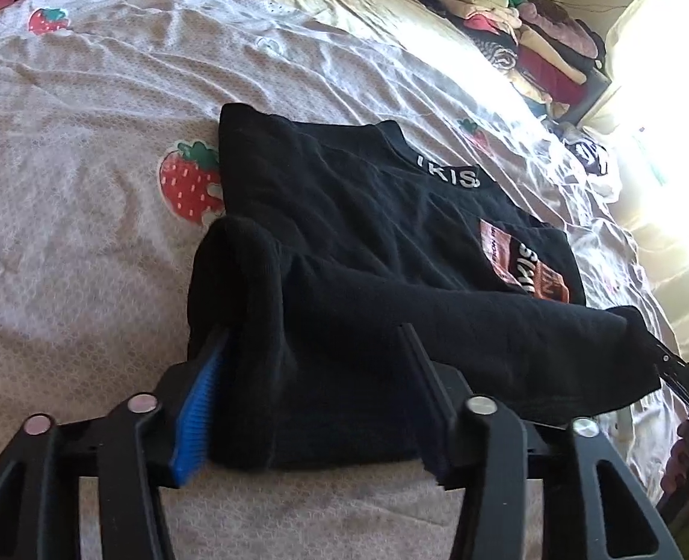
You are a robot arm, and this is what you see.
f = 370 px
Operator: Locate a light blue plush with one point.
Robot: I can't spot any light blue plush.
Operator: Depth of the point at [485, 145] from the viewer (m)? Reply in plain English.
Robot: Roughly 0.49 metres from the viewpoint.
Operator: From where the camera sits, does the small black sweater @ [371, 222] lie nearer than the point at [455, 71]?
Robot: Yes
